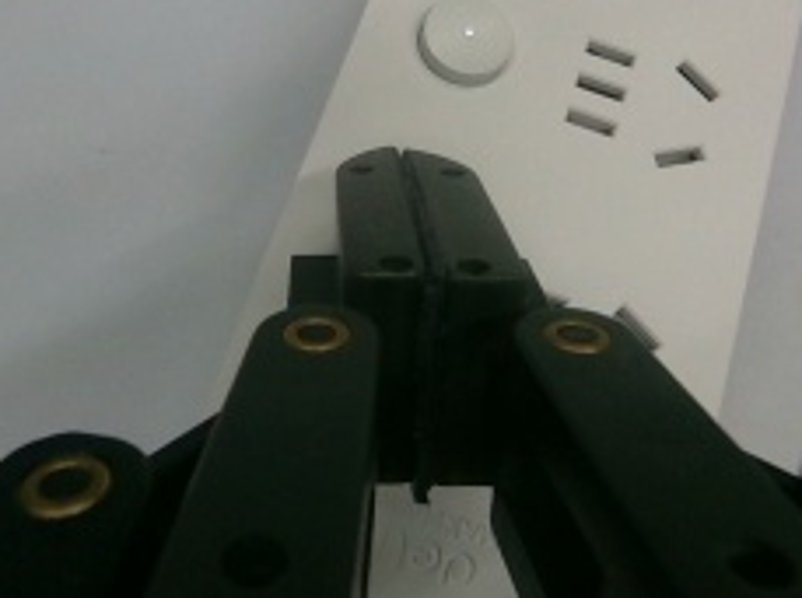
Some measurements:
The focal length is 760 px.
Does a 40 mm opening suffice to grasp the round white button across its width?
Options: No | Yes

Yes

